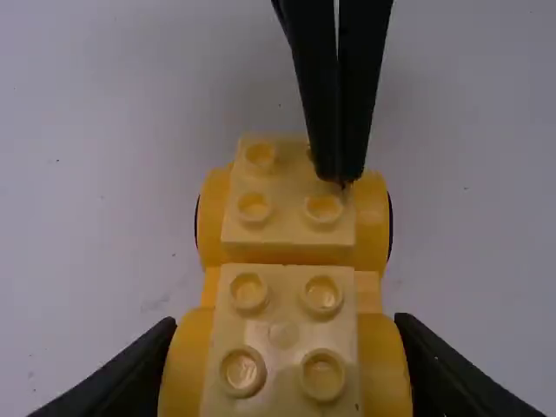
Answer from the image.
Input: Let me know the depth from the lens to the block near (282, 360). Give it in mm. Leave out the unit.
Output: 72
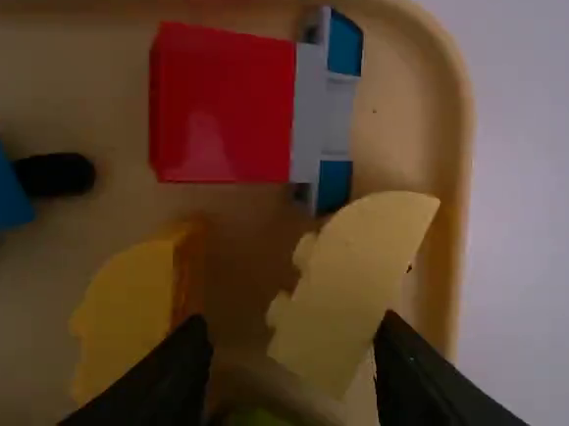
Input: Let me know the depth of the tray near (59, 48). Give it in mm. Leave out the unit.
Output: 104
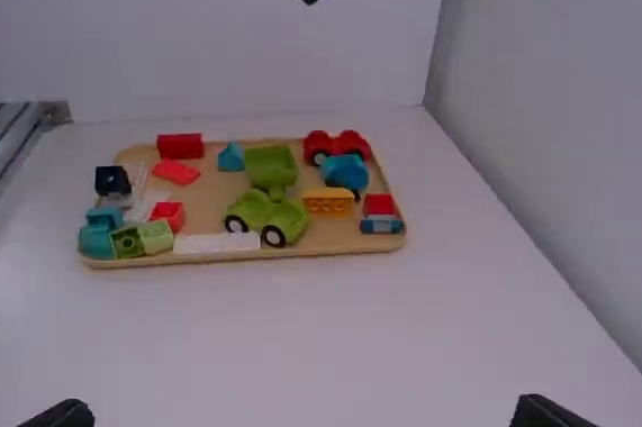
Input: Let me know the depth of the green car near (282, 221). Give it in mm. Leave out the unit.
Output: 498
